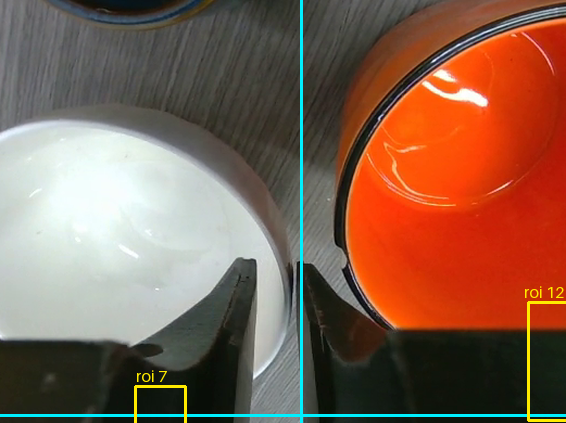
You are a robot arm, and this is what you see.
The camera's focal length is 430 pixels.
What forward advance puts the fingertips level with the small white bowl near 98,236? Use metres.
Estimated 0.031 metres.

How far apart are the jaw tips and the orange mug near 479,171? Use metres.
Around 0.088 metres, I'd say.

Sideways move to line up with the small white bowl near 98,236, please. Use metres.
Estimate: 0.077 metres left.

